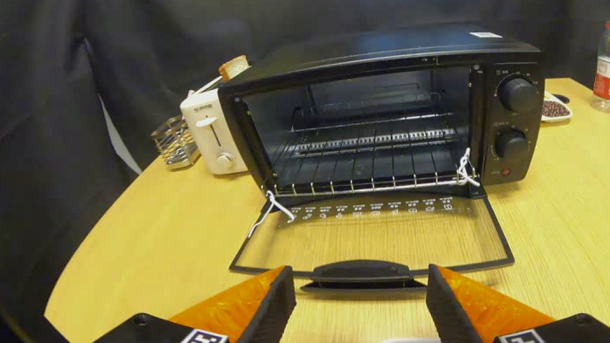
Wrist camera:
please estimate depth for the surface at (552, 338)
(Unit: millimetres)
45 millimetres
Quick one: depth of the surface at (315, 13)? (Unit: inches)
25.0 inches
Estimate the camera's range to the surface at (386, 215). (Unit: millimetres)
305 millimetres
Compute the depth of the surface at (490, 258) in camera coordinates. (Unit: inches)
8.5 inches
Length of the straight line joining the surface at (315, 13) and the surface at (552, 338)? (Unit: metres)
0.791 metres
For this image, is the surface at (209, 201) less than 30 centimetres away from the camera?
no
